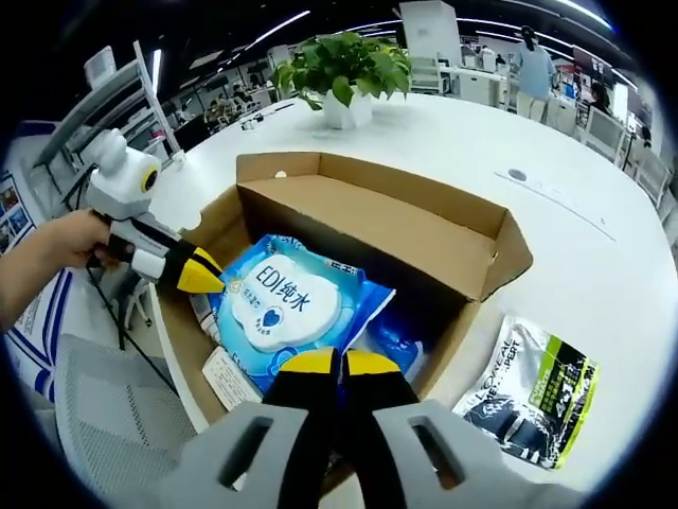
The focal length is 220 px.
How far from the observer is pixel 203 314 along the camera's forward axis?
8.12 inches

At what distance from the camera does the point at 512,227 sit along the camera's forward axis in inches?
5.94

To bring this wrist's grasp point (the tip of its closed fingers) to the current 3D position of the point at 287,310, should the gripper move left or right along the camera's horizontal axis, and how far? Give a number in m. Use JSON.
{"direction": "left", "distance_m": 0.049}

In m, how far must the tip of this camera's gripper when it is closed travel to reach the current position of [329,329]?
0.020

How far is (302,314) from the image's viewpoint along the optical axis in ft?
0.486

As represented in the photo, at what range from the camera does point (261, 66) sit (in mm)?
4332

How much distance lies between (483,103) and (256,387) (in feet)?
10.613

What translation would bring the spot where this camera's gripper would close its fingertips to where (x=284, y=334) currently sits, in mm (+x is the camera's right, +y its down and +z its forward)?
(-49, 2, 13)

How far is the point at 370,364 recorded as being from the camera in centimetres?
8.9

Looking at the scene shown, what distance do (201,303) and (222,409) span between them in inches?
5.66

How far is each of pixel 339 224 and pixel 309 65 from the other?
0.440m

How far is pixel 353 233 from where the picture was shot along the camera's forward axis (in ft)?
0.514

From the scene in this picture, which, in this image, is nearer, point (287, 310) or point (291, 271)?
point (287, 310)

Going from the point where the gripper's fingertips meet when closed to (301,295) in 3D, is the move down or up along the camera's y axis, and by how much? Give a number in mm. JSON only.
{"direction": "up", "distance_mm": 23}

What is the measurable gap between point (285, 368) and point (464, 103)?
0.988m

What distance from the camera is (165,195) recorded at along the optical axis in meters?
0.641

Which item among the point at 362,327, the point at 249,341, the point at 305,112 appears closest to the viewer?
the point at 362,327

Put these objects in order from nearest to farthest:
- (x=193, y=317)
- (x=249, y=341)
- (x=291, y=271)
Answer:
(x=249, y=341) < (x=291, y=271) < (x=193, y=317)

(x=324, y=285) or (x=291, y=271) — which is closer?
(x=324, y=285)

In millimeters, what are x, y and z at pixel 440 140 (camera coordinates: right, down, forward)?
(227, -249, 427)

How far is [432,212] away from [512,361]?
0.626 feet

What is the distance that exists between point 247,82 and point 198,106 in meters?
1.489

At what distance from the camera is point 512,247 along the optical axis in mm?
121

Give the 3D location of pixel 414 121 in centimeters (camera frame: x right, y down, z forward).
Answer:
(21.1, -36.5, 53.2)

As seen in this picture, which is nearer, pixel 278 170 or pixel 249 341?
pixel 249 341

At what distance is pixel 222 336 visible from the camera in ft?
0.527

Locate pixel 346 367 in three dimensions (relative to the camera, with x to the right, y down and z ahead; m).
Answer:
(0.003, 0.053, 0.091)
